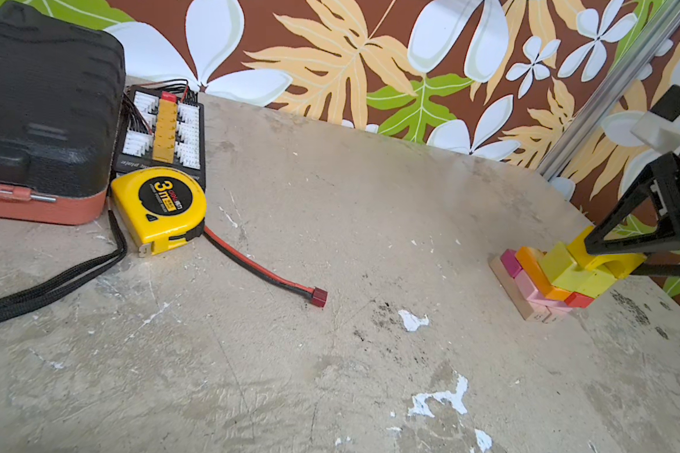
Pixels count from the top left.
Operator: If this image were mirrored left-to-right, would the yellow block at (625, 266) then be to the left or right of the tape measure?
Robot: Left.
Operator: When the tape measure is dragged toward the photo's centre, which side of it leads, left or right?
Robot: Right.
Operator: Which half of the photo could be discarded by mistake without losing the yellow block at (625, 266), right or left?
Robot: Left.
